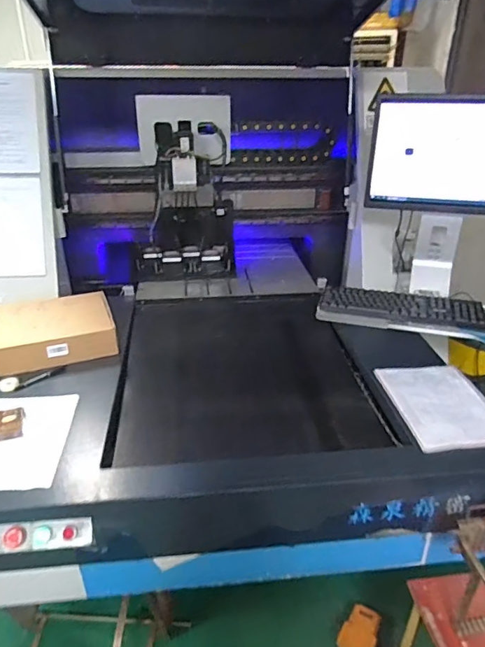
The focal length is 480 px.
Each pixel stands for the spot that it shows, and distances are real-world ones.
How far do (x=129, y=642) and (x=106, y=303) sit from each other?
3.331 feet

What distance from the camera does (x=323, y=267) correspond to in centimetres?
215.4

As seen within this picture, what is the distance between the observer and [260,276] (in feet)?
6.057

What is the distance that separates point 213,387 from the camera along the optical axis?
135.7cm

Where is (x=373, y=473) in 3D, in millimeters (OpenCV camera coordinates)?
(269, 308, 968)

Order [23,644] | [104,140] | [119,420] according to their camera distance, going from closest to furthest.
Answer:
[119,420] < [23,644] < [104,140]

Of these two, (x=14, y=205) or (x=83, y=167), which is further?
(x=83, y=167)

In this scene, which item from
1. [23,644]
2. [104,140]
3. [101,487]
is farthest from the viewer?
[104,140]

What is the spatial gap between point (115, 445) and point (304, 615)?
3.137ft

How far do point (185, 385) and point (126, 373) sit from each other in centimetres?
17.2

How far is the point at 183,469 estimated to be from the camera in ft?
3.221

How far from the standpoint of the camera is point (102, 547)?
938 millimetres

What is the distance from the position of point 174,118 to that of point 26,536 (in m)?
1.446

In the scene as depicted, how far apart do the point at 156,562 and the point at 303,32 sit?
62.81 inches

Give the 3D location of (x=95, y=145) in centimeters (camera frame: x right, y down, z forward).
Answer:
(-66.2, -80.2, 219.1)

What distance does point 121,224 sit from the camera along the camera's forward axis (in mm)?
1961

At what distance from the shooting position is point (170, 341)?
4.995 feet

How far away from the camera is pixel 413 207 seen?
4.572ft

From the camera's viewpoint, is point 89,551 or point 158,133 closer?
point 89,551

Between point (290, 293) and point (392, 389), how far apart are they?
2.200ft

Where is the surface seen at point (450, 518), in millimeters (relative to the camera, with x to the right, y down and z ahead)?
(447, 420, 1009)

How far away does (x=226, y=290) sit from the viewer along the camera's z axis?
1.761 metres

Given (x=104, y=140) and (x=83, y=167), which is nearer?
(x=83, y=167)
